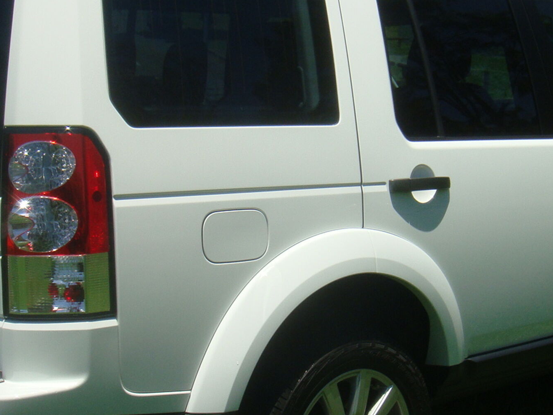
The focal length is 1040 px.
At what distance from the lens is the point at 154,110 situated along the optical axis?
2.81m

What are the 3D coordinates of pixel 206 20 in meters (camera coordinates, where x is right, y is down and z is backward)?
(-0.20, -0.53, -2.97)

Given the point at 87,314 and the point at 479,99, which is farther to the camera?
the point at 479,99

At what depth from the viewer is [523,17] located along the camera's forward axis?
3961 millimetres

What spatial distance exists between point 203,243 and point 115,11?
25.8 inches

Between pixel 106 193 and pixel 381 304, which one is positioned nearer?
pixel 106 193

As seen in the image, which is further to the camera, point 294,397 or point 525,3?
point 525,3

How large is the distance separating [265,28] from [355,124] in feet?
1.33

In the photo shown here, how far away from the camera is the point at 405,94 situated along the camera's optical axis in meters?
3.43

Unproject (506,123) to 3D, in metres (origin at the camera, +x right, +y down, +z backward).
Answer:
(0.84, -0.31, -3.76)

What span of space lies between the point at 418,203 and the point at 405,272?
25 centimetres

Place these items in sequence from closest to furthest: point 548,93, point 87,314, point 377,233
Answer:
1. point 87,314
2. point 377,233
3. point 548,93

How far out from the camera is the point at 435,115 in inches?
138

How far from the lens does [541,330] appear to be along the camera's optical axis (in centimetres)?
385

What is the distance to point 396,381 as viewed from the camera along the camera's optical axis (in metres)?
3.31

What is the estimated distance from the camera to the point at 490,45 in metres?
3.80

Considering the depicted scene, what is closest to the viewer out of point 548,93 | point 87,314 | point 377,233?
point 87,314

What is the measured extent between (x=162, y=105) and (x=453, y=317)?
1.27 metres

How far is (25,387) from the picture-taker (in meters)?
2.65

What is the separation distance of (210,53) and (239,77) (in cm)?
12

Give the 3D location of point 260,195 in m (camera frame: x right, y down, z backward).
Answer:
(-0.04, -0.03, -2.96)

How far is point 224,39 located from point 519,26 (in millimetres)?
1430

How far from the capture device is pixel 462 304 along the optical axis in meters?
3.52
